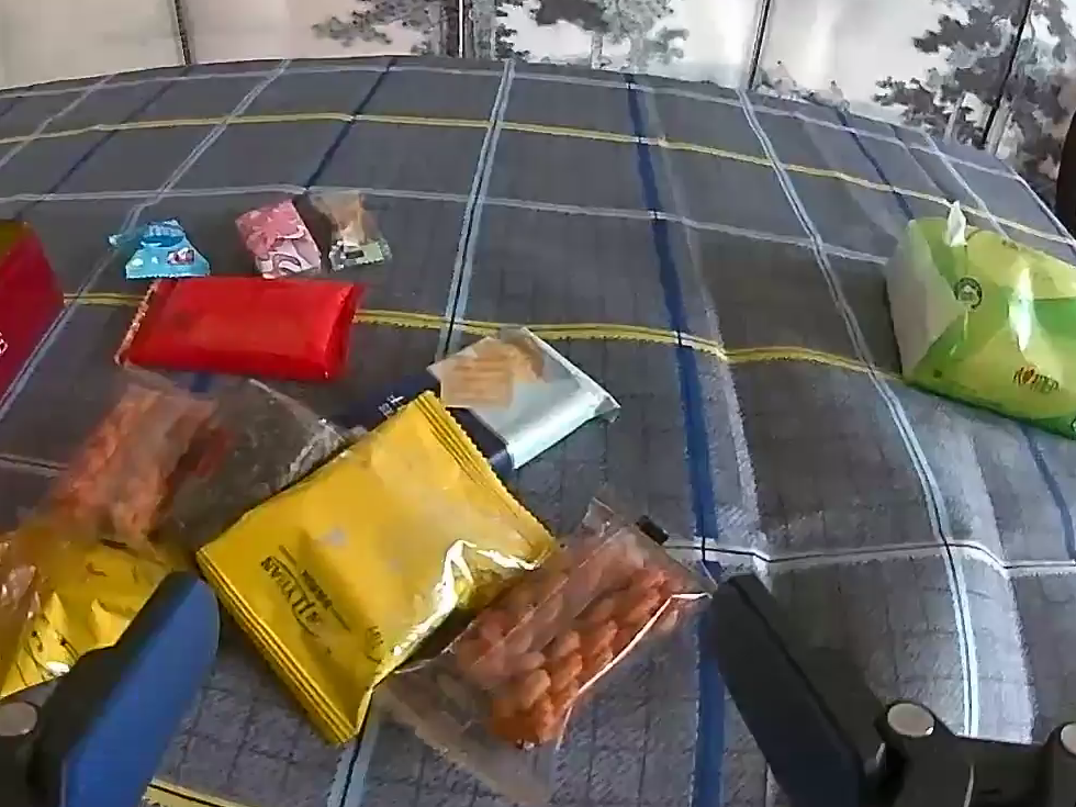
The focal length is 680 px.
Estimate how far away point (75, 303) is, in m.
0.32
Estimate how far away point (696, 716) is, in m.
0.18
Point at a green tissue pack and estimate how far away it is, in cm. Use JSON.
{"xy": [999, 324], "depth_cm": 24.3}
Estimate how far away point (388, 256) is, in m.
0.34
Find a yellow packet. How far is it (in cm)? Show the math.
Pixel: (402, 531)
Edges: (313, 474), (432, 629)
Apparent size = √((432 − 313)² + (629 − 474)²) = 195 px
Real size ≈ 5.9 cm
Depth = focal length × real size ÷ apparent size = 680 × 5.9 ÷ 195 = 20.6 cm
